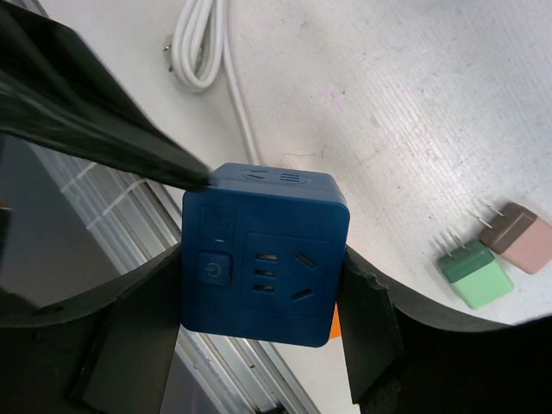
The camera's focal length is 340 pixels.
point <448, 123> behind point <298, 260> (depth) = 160 mm
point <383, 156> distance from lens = 299 mm
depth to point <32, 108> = 78 mm
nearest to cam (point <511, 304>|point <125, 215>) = point <511, 304>
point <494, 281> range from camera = 274 mm
